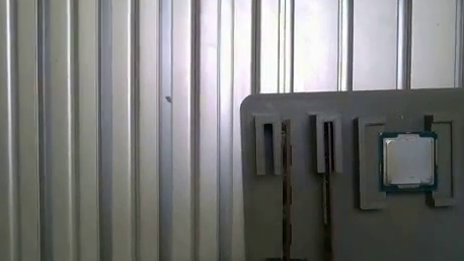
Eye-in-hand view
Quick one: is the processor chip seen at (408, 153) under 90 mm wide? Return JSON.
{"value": true}
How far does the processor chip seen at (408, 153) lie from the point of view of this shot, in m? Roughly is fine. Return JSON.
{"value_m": 0.25}
